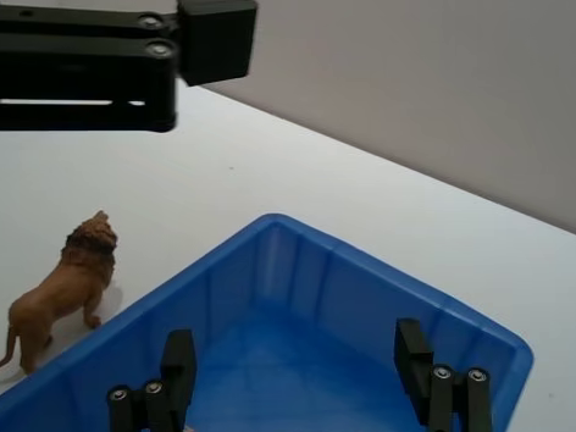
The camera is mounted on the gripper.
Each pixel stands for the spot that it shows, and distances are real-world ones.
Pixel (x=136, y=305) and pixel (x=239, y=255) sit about 75 mm from each other.
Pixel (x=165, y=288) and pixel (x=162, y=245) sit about 145 mm from each other.
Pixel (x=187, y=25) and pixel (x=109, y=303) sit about 283 mm from each other.
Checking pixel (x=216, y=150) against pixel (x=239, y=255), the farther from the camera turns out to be pixel (x=216, y=150).
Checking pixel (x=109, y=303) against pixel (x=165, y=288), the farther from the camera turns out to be pixel (x=109, y=303).
